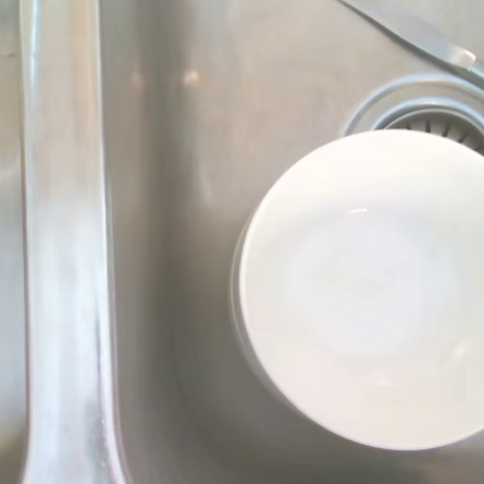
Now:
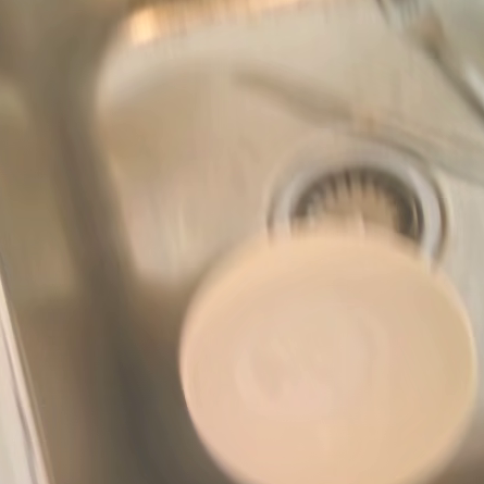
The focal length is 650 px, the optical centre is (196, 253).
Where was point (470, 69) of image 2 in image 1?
out of view
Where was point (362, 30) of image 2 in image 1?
out of view
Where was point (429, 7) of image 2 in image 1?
out of view
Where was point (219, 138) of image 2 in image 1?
[308, 51]
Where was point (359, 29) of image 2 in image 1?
out of view
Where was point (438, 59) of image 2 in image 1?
out of view
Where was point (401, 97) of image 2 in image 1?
out of view
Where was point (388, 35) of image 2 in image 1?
out of view
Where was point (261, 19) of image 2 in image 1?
out of view
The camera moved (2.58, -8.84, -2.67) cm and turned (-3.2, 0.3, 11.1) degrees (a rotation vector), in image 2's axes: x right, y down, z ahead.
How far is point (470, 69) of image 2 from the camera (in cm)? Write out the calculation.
Same point in image 1: out of view, so can't triangulate
Estimated depth ≈ 44.3 cm
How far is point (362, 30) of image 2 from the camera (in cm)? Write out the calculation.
Same point in image 1: out of view, so can't triangulate
Estimated depth ≈ 44.6 cm
